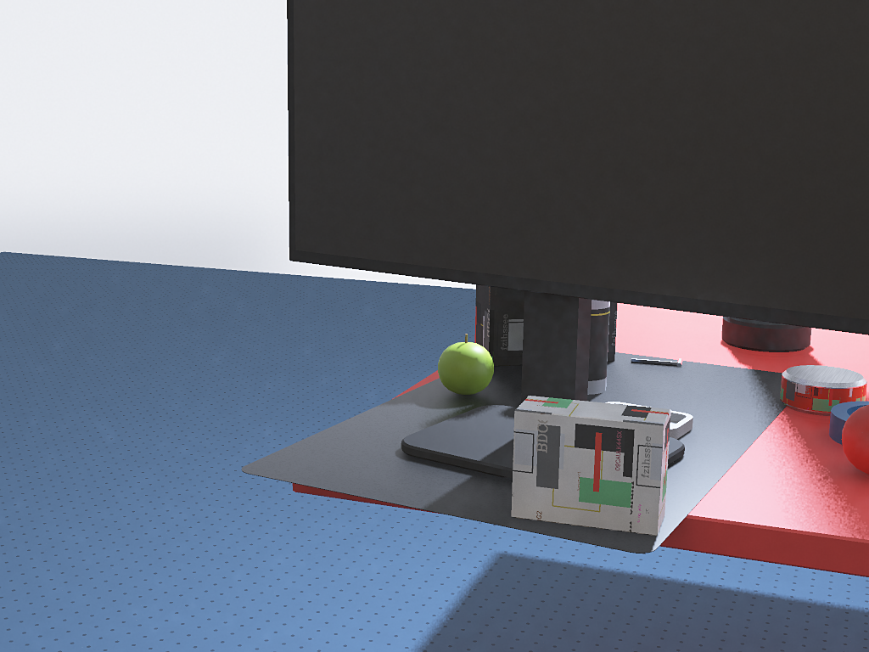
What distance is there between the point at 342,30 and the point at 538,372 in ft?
1.23

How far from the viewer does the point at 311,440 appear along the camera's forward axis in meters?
1.10

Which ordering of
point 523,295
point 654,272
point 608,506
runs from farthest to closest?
1. point 523,295
2. point 654,272
3. point 608,506

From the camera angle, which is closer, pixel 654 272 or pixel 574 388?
pixel 654 272

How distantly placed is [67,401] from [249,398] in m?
0.58

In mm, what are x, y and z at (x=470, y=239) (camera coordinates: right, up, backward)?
(33, 79, -1075)

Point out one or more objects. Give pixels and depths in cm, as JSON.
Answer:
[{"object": "monitor", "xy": [585, 165], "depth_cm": 99.7}, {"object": "hex key", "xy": [658, 362], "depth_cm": 140.9}]

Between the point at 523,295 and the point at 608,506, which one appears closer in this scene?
the point at 608,506

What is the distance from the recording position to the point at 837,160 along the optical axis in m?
0.88

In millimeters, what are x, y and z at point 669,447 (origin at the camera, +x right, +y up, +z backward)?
(211, -109, -1057)

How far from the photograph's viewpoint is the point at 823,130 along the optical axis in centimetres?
88.2

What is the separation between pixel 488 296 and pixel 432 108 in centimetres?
35.2

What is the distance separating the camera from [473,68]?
3.426ft

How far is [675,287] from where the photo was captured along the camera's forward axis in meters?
0.97

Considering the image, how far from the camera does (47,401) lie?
3785 mm

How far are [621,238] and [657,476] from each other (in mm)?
221

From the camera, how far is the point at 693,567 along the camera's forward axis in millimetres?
2562

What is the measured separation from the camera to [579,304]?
1034 millimetres
